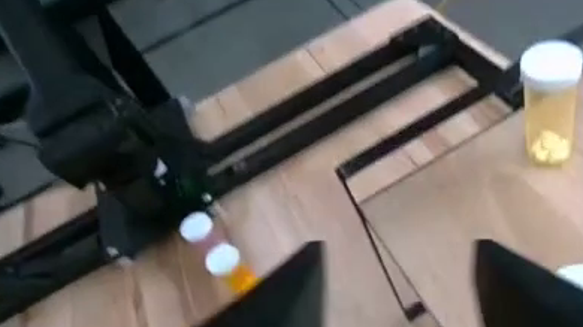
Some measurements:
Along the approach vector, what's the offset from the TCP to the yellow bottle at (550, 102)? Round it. 5 inches
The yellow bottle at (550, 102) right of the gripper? yes
